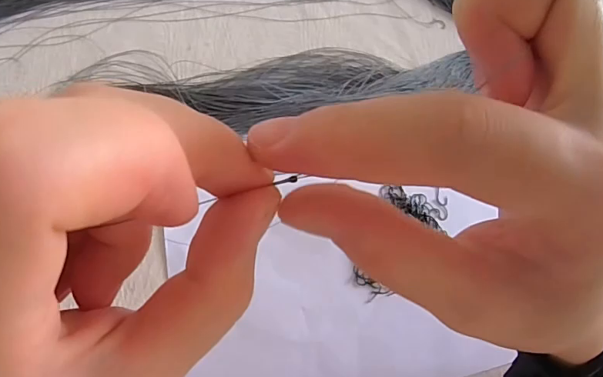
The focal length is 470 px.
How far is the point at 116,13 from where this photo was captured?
0.31 meters

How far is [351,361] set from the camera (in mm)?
280

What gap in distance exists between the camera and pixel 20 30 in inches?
11.13

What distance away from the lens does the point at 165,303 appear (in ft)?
0.34

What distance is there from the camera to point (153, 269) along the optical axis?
26.5 cm

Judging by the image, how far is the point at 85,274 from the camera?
0.349 ft
